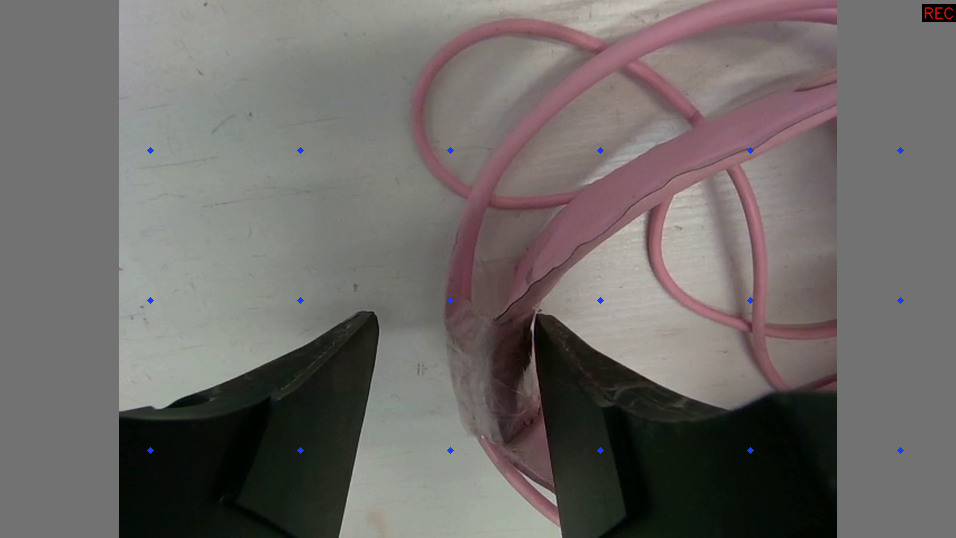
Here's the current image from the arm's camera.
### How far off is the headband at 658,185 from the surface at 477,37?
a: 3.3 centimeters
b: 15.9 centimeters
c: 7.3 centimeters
c

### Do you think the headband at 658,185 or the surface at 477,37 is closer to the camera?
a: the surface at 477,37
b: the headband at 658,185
b

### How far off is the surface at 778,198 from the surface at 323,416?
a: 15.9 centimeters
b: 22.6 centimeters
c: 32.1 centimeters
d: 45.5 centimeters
a

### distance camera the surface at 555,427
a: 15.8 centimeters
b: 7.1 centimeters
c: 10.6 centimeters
c

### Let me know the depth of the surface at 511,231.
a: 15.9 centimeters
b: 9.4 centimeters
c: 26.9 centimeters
a

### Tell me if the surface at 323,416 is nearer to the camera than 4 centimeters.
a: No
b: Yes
a

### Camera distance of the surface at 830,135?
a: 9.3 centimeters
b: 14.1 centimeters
b

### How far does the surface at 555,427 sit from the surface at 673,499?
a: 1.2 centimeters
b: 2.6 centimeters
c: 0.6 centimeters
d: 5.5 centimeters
d

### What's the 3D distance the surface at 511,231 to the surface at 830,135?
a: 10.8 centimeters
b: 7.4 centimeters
a

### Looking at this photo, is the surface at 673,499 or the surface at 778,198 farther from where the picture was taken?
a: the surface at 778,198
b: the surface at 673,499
a

